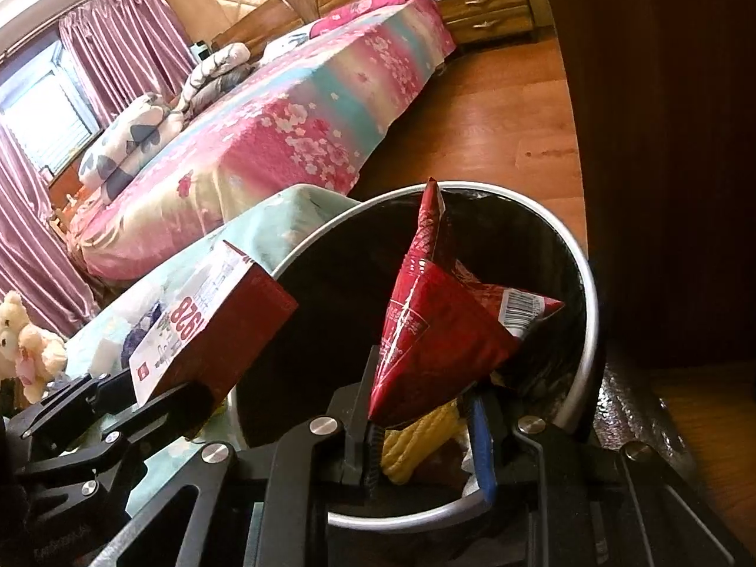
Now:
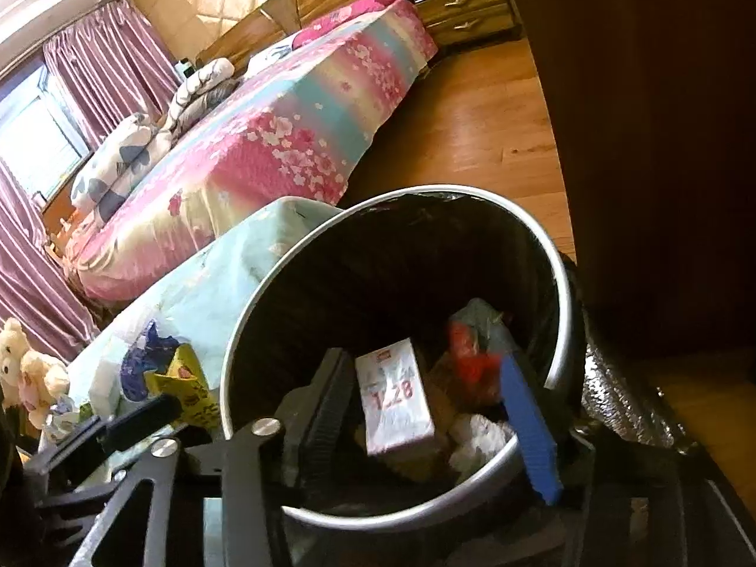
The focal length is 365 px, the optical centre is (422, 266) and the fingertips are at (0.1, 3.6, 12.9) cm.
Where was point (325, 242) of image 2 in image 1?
[344, 232]
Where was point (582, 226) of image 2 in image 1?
[596, 231]
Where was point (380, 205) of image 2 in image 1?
[403, 198]
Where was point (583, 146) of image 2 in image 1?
[602, 149]
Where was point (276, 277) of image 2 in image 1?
[291, 265]
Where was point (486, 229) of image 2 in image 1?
[512, 229]
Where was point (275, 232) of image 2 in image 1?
[289, 219]
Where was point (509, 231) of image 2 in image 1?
[535, 233]
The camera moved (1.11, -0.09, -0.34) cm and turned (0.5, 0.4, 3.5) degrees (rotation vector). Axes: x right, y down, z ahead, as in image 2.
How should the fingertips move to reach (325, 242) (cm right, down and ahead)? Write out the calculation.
Same point in image 1: (344, 232)
Lens distortion: too large to triangulate
Depth ≈ 21.8 cm
Right of the camera ≈ -6.0 cm
Down from the camera ≈ -1.4 cm
From the fingertips = (right, down, depth) - fingertips = (-6.0, -1.4, 21.8) - (0.1, 3.6, 12.9) = (-6.1, -5.0, 8.9) cm
Between the fingers? no
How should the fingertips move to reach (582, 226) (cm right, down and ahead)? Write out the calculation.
Same point in image 1: (596, 231)
Lens distortion: too large to triangulate
Depth ≈ 31.0 cm
Right of the camera ≈ 14.6 cm
Down from the camera ≈ -3.6 cm
From the fingertips = (right, down, depth) - fingertips = (14.6, -3.6, 31.0) - (0.1, 3.6, 12.9) = (14.5, -7.2, 18.1) cm
Between the fingers? no
